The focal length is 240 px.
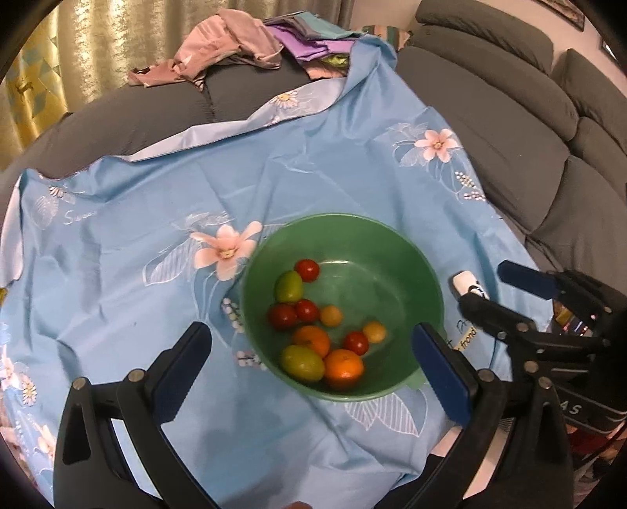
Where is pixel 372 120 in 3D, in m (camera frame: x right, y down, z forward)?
(0.157, -0.364, 0.556)

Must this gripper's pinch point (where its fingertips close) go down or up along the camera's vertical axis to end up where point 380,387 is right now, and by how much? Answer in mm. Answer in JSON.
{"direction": "down", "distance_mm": 83}

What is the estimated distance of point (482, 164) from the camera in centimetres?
49.2

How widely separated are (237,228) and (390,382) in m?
0.282

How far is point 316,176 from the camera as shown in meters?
0.442

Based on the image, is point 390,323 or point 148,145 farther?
point 148,145

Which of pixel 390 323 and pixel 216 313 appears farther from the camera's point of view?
pixel 390 323

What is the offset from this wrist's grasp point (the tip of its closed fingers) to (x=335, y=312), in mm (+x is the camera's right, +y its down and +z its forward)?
(24, 29, 136)

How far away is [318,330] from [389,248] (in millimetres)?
130

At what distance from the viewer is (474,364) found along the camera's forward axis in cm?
26.0

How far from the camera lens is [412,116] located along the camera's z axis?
0.541 m

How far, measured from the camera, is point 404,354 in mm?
234

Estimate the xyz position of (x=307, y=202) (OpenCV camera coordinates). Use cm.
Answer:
(-1.1, -8.9, 39.6)

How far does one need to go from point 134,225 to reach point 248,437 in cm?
37.0

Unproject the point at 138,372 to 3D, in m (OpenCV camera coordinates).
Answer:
(-0.063, 0.042, 0.061)

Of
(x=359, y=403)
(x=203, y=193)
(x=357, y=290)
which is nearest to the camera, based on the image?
(x=359, y=403)

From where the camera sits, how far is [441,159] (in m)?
0.495

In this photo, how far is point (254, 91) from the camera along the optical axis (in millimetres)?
457

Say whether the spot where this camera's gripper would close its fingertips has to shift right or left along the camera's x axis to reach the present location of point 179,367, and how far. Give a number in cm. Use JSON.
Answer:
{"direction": "left", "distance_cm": 5.0}

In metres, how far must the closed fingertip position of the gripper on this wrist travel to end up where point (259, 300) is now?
0.130

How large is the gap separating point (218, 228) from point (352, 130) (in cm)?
43.5

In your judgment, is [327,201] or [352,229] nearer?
[352,229]

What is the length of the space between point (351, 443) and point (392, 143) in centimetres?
61.7

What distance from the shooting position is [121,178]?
1.164 feet

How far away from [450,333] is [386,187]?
0.303 metres

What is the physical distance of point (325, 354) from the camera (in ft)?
0.757

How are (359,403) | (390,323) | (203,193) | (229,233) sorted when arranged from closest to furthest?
(359,403)
(390,323)
(229,233)
(203,193)
